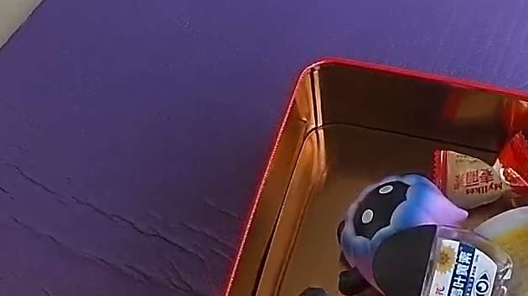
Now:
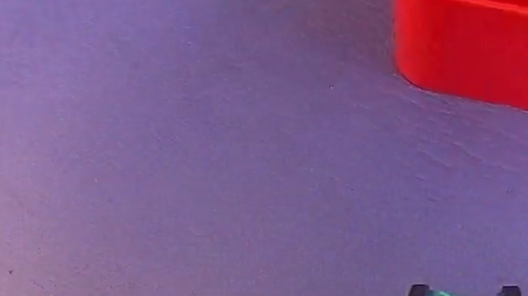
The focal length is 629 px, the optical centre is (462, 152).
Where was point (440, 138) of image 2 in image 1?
out of view
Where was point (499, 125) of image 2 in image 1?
out of view
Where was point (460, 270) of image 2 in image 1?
out of view
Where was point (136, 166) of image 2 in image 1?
out of view
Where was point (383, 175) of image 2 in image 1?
out of view
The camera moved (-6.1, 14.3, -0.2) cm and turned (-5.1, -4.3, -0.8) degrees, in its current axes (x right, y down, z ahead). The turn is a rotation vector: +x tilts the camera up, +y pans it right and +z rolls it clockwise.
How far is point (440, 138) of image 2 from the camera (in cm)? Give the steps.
Match in image 1: out of view, so can't triangulate
Estimated depth ~ 24.4 cm
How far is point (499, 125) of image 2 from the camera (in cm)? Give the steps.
Match in image 1: out of view, so can't triangulate
Estimated depth ~ 25.0 cm
